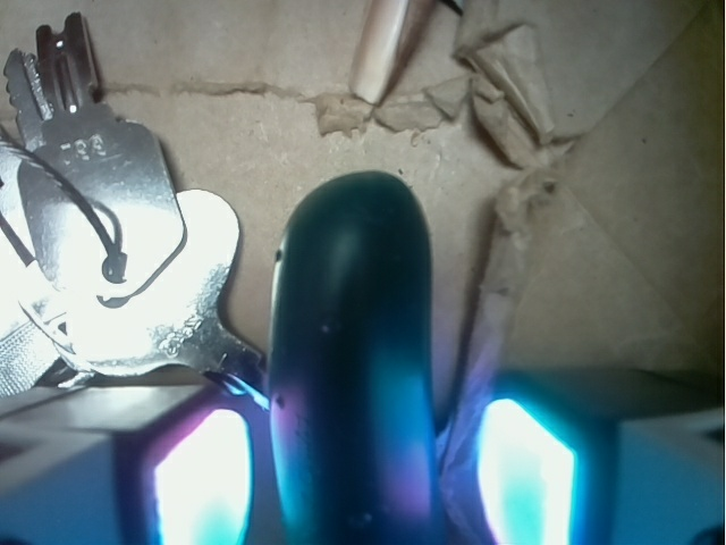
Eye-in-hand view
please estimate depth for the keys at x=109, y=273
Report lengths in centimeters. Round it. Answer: Approx. 6 cm
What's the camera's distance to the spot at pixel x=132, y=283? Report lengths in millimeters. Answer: Approx. 60 mm
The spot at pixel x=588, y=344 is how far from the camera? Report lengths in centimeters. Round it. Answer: Approx. 6 cm
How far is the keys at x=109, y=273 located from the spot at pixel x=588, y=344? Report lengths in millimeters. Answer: Approx. 81 mm
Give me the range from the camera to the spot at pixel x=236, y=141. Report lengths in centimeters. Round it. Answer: Approx. 6 cm
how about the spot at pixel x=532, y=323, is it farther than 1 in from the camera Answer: Yes
